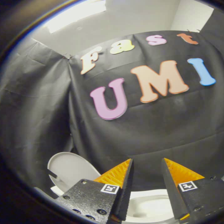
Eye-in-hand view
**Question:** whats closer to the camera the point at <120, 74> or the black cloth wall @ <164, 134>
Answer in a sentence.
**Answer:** When the point at <120, 74> and the black cloth wall @ <164, 134> are compared by distance to the camera, the closer is the black cloth wall @ <164, 134>.

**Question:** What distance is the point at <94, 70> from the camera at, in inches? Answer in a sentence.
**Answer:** The photo places the point at <94, 70> at a depth of 32.1 in.

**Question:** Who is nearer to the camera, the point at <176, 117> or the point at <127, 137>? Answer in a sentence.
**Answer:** Comparing how far the point at <176, 117> and the point at <127, 137> are from the camera, the nearer is the point at <176, 117>.

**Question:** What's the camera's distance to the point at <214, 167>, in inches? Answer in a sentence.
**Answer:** The camera is separated from the point at <214, 167> by 11.1 in.

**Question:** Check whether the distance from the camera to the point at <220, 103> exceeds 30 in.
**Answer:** No

